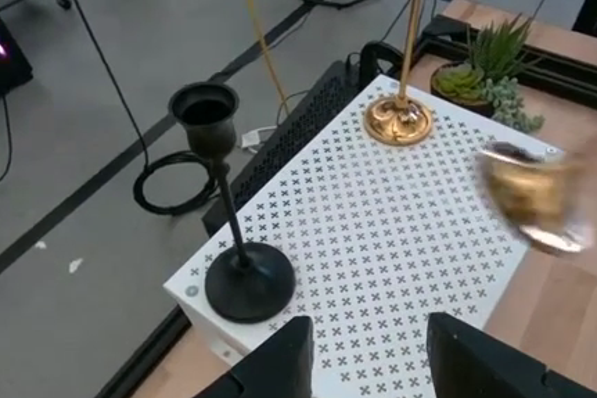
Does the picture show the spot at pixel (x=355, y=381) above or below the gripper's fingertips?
Below.
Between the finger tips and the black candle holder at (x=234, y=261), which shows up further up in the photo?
The black candle holder at (x=234, y=261).
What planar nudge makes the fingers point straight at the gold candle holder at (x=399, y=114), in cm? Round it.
Right: 6 cm, then up: 3 cm.
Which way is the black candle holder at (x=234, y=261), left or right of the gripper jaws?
Left.
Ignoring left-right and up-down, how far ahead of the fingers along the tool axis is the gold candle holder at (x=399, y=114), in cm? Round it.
Approx. 35 cm.
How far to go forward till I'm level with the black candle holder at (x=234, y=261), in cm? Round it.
Approx. 22 cm.
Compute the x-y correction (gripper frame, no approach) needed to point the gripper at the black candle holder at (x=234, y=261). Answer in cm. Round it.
Left: 8 cm, then down: 7 cm.
